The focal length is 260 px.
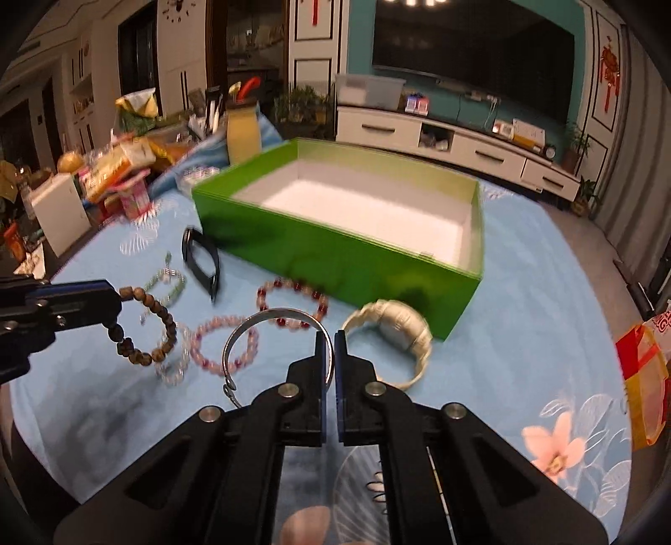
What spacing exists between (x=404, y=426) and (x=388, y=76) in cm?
220.6

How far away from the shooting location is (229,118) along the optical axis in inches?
15.76

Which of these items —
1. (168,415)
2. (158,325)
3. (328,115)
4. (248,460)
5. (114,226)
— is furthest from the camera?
(328,115)

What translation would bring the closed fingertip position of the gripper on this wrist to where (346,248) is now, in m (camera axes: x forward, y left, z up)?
(0.054, -0.009, 0.054)

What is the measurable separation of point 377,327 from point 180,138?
0.56 metres

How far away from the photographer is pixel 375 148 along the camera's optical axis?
1.75m

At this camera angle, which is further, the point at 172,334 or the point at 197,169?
the point at 197,169

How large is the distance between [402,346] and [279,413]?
0.444ft

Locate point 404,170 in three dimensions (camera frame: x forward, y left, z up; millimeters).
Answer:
(319, -99, 138)

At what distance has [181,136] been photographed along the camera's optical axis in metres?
0.45

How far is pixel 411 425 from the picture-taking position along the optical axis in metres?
0.06

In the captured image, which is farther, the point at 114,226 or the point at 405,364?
the point at 114,226

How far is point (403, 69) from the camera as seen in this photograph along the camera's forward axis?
143.8 centimetres

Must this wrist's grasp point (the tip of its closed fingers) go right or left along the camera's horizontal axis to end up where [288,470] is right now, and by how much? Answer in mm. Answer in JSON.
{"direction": "left", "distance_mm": 28}

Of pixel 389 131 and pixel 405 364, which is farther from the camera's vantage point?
pixel 389 131

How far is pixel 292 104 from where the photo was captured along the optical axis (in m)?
1.70

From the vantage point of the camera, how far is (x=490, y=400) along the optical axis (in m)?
0.15

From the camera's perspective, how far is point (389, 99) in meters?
1.47

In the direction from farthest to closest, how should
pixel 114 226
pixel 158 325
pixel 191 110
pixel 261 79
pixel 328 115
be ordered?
pixel 261 79
pixel 328 115
pixel 191 110
pixel 114 226
pixel 158 325

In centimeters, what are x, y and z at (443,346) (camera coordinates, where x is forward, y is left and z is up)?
(19.3, -9.3, -6.1)

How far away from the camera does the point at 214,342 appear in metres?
0.19

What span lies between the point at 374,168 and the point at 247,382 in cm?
30.7

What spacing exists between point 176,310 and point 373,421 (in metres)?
0.21

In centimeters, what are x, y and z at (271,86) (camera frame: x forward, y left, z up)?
(303.4, 89.3, 276.3)

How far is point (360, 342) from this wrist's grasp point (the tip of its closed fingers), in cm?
7.3

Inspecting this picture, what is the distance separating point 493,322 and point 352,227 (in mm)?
194

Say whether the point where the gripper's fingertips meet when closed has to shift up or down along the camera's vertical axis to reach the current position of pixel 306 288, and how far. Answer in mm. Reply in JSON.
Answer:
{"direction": "up", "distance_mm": 23}
